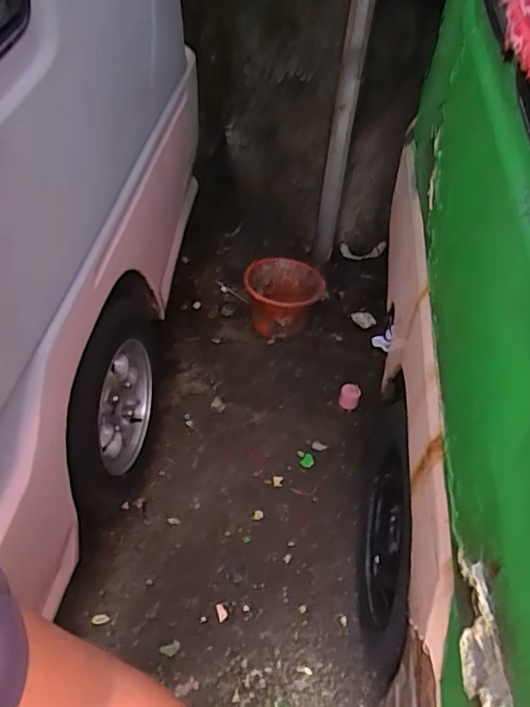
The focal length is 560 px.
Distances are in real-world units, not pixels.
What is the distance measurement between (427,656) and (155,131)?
1.10 metres

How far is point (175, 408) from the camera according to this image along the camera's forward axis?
1.65m

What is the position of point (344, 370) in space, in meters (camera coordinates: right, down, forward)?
(0.256, 0.055, 1.780)

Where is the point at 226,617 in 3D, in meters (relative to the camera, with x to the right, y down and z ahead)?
(-0.089, 0.609, 1.282)

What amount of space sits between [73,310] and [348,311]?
3.836 ft

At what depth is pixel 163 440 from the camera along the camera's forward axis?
155.3 cm

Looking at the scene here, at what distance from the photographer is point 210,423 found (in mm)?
1622

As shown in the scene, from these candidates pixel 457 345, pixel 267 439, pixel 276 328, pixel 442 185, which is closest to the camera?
pixel 457 345

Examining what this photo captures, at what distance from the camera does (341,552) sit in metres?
1.38

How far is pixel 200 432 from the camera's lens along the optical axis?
1596 mm

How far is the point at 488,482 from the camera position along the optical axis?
0.57 meters

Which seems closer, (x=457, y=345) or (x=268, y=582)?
(x=457, y=345)

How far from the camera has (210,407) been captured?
65.10 inches

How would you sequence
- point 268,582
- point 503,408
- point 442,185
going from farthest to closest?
point 268,582 → point 442,185 → point 503,408

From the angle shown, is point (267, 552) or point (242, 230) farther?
point (242, 230)

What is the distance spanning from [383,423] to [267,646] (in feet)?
1.84

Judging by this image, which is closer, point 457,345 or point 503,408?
point 503,408

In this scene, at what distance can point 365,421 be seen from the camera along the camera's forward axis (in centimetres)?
163.7

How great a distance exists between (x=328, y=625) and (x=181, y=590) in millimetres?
351

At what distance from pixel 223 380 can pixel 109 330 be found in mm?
443

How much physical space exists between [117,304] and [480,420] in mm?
1009

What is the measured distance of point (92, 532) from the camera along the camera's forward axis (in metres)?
1.39

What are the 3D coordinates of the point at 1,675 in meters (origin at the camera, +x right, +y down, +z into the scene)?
(-0.123, 0.150, 0.259)
